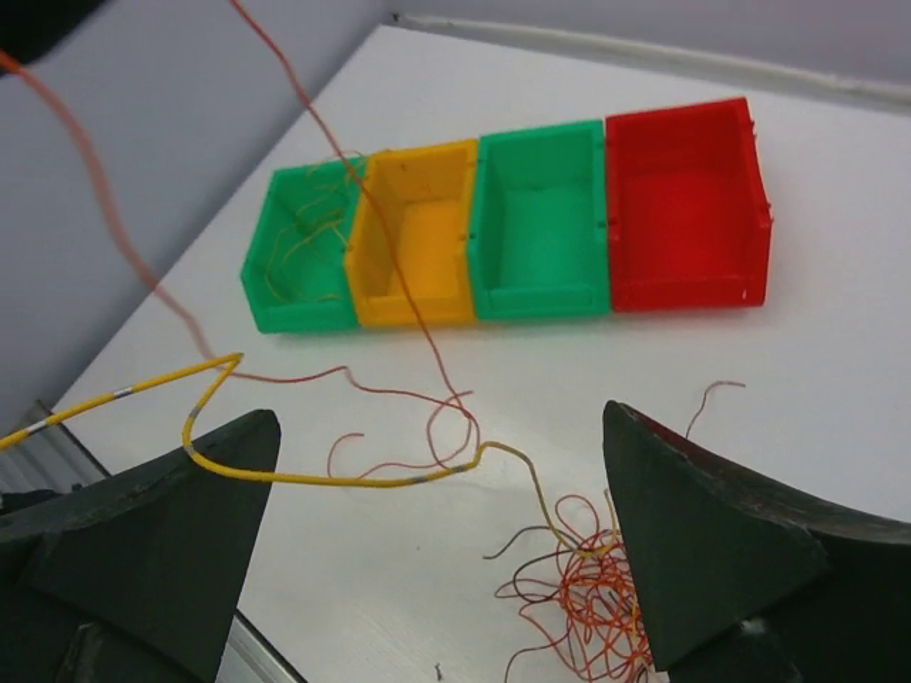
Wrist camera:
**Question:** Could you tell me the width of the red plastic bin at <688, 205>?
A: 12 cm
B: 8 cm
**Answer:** A

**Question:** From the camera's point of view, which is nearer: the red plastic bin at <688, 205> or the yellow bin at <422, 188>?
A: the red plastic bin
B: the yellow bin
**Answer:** A

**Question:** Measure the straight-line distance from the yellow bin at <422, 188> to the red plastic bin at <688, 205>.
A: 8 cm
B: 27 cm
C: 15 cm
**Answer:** B

